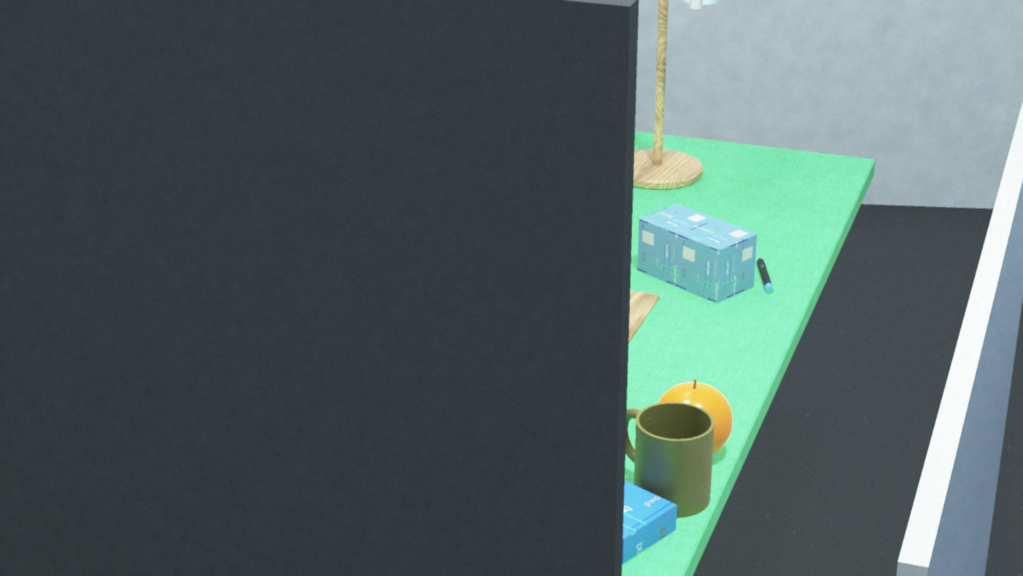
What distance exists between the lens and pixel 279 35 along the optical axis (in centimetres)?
113.7

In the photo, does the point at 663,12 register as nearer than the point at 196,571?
No

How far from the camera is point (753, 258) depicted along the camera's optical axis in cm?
203.4

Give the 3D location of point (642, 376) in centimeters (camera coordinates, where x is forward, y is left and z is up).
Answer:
(185.2, -14.0, -9.5)

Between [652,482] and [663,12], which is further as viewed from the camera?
[663,12]

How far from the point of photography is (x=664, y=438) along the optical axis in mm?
1570

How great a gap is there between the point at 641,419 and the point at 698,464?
0.230 feet

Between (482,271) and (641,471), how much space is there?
498 mm

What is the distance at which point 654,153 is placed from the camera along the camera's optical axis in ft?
7.766

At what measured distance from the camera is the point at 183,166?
1206mm

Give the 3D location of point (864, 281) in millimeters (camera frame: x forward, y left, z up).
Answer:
(3776, -770, 14)

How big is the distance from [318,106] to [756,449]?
210.6 centimetres

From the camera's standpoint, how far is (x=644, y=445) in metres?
1.587

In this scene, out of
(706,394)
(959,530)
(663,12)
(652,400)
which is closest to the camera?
(959,530)

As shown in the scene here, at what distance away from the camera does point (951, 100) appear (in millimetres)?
4043

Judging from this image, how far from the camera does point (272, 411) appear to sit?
1.267 metres

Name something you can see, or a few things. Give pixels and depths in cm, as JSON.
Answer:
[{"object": "pen", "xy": [764, 275], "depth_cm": 206.0}, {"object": "mug", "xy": [675, 457], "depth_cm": 157.5}]

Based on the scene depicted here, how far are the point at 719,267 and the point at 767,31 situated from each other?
2.132 metres
